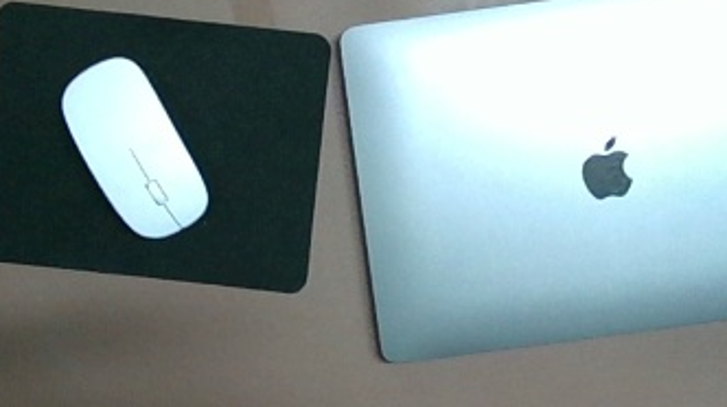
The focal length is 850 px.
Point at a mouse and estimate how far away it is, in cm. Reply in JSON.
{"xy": [130, 145], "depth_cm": 50.6}
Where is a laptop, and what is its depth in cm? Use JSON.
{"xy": [603, 163], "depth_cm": 52.4}
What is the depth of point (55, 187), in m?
0.530
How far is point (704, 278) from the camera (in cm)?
53.5
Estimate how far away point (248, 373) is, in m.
0.548
